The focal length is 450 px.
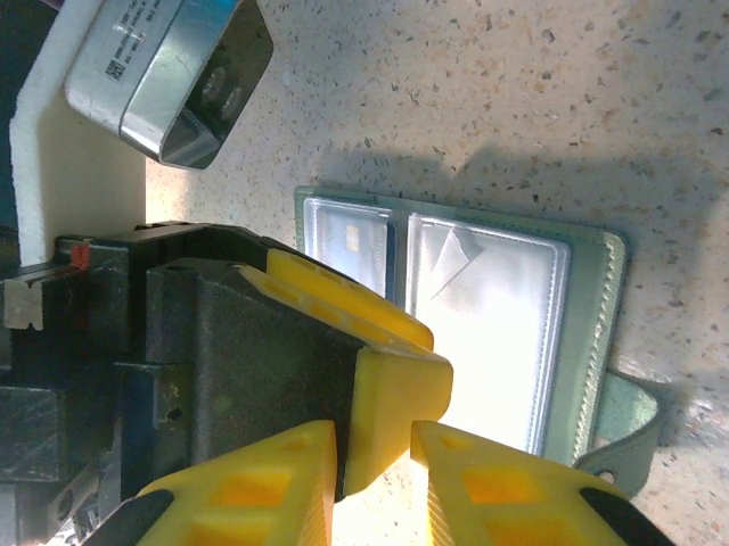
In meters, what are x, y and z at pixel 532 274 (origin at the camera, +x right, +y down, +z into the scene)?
(0.051, -0.001, 0.137)

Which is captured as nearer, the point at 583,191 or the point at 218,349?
the point at 218,349

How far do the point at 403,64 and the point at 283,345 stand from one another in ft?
0.418

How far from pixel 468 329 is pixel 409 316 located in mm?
25

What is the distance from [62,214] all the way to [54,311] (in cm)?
3.1

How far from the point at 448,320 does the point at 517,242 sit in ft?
0.135

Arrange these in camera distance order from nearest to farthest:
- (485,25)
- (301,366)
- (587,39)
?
(301,366), (587,39), (485,25)

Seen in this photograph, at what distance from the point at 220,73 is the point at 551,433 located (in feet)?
0.474

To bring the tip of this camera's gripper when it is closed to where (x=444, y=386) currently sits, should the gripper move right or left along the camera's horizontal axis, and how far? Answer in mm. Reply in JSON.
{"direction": "right", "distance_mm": 19}

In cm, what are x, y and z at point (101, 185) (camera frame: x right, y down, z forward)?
(-6.9, -2.4, 11.5)

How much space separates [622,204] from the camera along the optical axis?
0.120m

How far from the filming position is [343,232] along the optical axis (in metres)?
0.200

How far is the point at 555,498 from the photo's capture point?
60 millimetres

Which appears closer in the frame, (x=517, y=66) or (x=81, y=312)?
(x=81, y=312)

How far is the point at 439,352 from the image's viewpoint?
0.173 meters

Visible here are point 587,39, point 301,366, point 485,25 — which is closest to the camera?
point 301,366

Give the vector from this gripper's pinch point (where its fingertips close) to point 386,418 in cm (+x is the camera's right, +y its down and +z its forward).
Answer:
(0.3, -0.4, 0.3)

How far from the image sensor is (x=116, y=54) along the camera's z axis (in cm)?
9.6

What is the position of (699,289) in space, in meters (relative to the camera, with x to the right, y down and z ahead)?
(0.083, 0.003, 0.110)

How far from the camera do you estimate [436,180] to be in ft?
0.549

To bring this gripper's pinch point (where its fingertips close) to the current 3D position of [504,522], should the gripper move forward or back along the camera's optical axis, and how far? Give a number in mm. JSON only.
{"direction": "back", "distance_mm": 36}

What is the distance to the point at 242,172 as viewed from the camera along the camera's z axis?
289 millimetres

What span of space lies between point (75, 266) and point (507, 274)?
0.389 ft

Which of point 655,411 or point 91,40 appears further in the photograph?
point 655,411

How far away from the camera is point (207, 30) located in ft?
0.314

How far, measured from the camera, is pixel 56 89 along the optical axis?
0.098 metres

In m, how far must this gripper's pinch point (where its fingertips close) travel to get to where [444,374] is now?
0.029
